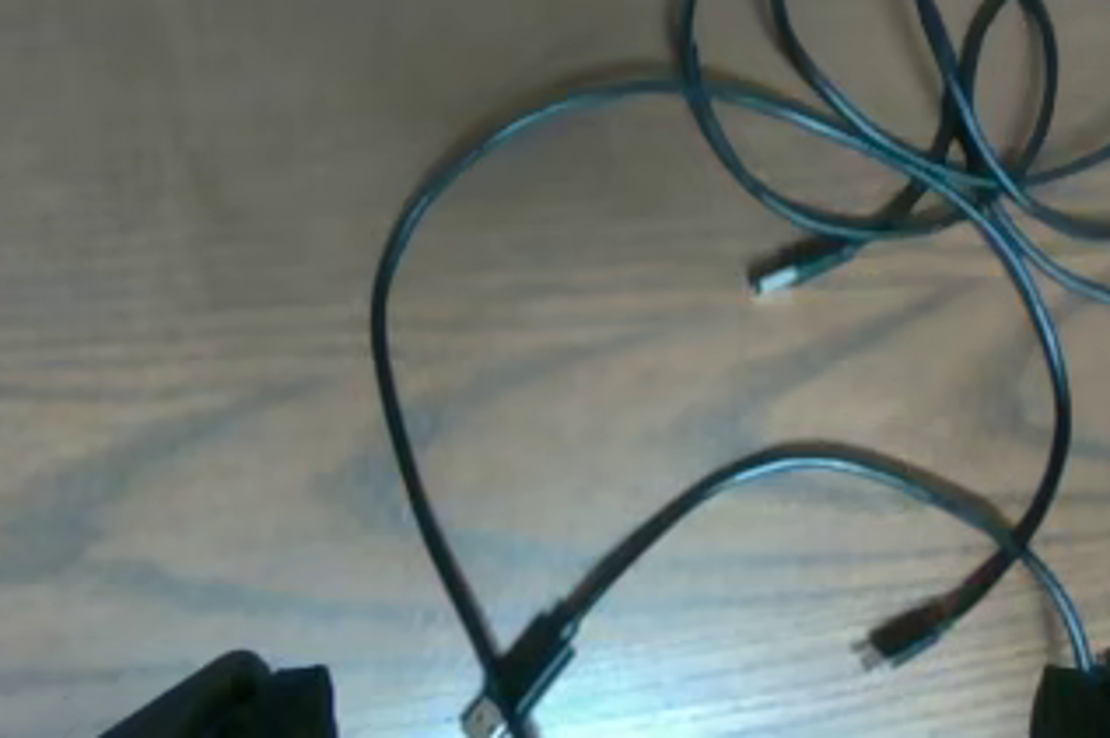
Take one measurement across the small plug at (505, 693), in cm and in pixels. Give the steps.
Real span ≈ 4.5 cm
Edge pixels: (470, 735), (570, 619)
Span in pixels = √((570 - 470)² + (735 - 619)²) = 153 px
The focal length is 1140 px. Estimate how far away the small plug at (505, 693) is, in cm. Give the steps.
Distance from the camera = focal length × real span / span in pixels = 1140 × 4.5 / 153 = 33.5 cm
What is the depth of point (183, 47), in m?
0.36
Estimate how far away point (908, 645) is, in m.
0.36
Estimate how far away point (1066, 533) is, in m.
0.38
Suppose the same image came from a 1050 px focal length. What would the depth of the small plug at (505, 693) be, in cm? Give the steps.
Distance from the camera = focal length × real span / span in pixels = 1050 × 4.5 / 153 = 30.9 cm
